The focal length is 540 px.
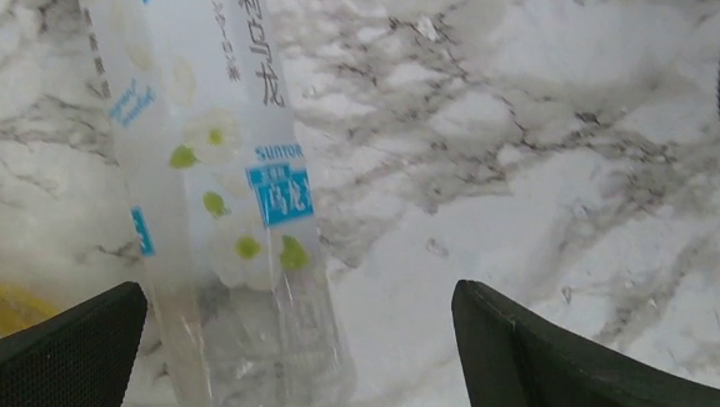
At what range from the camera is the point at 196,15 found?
6.41 inches

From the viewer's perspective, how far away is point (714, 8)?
326 millimetres

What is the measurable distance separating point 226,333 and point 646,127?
0.839 feet

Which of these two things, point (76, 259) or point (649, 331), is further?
point (649, 331)

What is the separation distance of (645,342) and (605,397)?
0.871 feet

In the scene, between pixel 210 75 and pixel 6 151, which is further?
pixel 6 151

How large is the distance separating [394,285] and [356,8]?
128 mm

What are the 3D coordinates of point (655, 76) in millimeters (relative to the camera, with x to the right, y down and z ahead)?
(161, -69, 310)

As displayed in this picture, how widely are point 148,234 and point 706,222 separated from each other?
30.6 cm

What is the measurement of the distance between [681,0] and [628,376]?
304 mm

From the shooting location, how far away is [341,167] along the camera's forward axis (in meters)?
0.24

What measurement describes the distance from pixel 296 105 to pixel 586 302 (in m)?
0.18

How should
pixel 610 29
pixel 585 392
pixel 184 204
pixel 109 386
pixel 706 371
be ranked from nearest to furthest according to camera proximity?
pixel 585 392
pixel 109 386
pixel 184 204
pixel 610 29
pixel 706 371

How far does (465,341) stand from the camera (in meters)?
0.14

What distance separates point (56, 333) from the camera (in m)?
0.10

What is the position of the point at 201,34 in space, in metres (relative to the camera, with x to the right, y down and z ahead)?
(-0.048, -0.051, 0.163)

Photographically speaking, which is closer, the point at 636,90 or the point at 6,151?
the point at 6,151

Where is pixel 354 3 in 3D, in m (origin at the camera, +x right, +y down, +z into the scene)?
(-0.003, -0.090, 0.248)

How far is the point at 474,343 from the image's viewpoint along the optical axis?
0.440 feet

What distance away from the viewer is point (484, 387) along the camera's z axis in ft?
0.41

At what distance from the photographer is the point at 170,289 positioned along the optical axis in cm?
16.9

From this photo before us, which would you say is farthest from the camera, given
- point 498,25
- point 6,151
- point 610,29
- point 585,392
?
point 610,29

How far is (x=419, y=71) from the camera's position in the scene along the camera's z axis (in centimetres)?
25.9
